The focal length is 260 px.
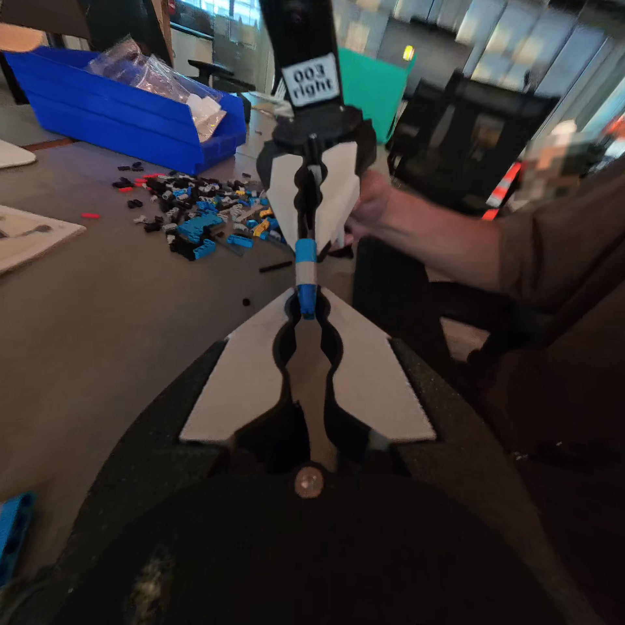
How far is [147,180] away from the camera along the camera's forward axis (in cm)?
39.4

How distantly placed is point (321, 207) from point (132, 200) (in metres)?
0.316

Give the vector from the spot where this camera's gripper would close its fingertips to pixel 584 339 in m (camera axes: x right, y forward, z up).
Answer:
(0.253, 0.091, -0.040)

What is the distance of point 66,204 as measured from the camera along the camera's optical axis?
1.019ft

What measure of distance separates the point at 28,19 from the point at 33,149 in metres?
0.153

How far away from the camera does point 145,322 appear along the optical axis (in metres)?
0.221

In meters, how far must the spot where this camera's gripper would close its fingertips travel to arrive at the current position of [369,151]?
0.106

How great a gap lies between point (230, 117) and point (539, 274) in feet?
2.038

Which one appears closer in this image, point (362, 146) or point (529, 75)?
point (362, 146)

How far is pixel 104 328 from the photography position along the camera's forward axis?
209 millimetres

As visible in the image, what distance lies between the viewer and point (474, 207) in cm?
90.0

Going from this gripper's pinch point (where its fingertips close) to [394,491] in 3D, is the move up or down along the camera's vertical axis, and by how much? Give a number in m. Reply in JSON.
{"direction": "down", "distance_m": 0.049}

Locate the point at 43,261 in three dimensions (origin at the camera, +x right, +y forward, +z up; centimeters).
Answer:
(-24.8, 24.2, 4.7)

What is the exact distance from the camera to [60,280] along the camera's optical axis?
23.2cm

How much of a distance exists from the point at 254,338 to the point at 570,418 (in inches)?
11.12

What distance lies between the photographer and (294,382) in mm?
215

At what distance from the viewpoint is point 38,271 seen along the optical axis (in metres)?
0.232

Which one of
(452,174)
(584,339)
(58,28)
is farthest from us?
(452,174)

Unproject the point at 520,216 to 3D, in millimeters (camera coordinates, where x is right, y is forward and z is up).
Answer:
(276, 349, 127)

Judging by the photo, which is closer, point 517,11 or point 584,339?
point 584,339

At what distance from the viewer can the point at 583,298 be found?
0.283m

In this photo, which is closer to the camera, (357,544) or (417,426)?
(357,544)

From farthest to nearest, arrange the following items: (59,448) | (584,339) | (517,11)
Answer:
(517,11), (584,339), (59,448)

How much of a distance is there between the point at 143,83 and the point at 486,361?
0.681 m

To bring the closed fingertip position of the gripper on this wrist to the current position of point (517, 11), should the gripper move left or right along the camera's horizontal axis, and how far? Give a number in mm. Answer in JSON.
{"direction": "right", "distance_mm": 3282}

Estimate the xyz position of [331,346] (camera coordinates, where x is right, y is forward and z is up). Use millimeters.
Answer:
(8, 104, -13)

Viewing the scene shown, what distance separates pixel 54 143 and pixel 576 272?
75.7 cm
